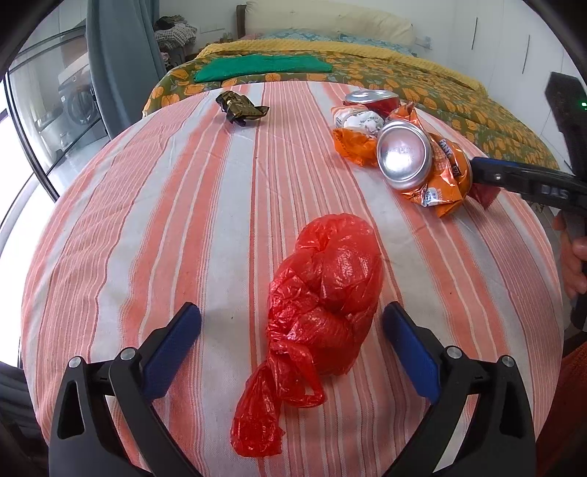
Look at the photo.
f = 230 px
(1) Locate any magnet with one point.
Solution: not in this picture
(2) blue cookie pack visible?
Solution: no
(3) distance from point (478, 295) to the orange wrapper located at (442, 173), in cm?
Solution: 9.4
